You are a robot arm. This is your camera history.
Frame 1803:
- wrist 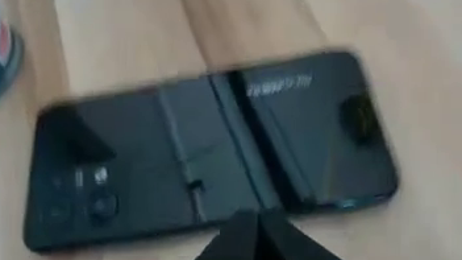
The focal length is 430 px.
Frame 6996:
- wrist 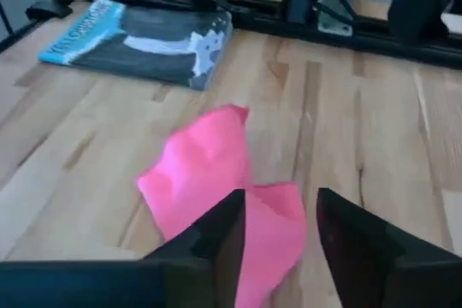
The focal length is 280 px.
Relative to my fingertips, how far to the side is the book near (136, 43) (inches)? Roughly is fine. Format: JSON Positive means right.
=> {"right_in": -7}
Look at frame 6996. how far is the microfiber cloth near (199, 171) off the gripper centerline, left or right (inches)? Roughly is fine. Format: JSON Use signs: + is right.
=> {"right_in": -2}
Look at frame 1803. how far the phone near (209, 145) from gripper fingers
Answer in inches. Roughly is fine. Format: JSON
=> {"result_in": 3}
